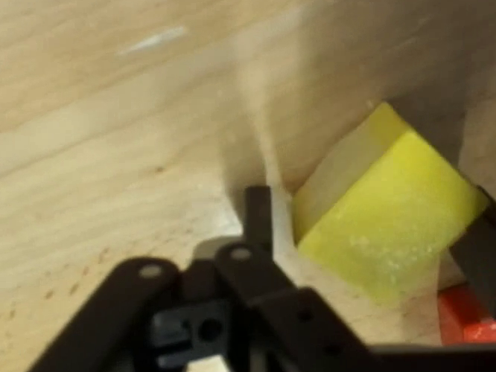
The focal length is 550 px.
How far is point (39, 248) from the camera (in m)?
0.158
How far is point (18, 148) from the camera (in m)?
0.142
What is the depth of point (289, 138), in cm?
15.4
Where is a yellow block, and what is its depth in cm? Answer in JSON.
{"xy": [396, 210], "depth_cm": 13.5}
